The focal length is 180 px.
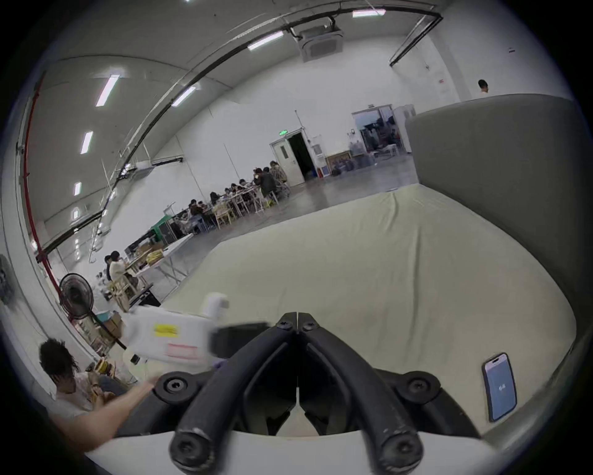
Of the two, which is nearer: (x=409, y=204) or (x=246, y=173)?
(x=409, y=204)

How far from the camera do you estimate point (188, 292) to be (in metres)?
0.99

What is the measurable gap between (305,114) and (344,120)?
1520mm

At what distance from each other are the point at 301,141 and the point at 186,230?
596.7cm

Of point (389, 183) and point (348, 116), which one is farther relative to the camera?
point (348, 116)

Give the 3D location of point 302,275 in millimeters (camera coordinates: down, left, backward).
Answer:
(158, -26, -722)

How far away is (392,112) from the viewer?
4910 mm

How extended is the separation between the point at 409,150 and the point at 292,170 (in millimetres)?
4712

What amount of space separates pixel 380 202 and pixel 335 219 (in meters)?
0.34

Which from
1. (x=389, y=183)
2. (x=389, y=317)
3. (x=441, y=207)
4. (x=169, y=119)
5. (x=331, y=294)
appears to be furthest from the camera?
(x=169, y=119)

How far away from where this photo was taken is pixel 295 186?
7.14 metres

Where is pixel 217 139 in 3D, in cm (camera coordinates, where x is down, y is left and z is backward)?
(-441.1, 353.6, -655.6)

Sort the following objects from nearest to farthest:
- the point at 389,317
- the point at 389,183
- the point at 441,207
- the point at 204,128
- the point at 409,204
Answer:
1. the point at 389,317
2. the point at 441,207
3. the point at 409,204
4. the point at 389,183
5. the point at 204,128

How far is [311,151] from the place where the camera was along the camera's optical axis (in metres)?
6.20

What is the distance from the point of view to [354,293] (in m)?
0.52

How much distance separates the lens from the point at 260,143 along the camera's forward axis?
21.186ft

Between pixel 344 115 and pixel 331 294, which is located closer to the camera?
pixel 331 294

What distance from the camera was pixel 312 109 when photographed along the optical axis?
5.52 metres

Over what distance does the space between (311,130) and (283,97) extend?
1.79 m

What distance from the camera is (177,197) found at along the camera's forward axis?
8.28 metres

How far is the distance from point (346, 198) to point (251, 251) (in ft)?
8.38

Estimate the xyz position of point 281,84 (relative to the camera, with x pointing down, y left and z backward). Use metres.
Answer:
(-5.994, 0.600, -5.136)

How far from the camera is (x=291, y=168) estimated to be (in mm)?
6862
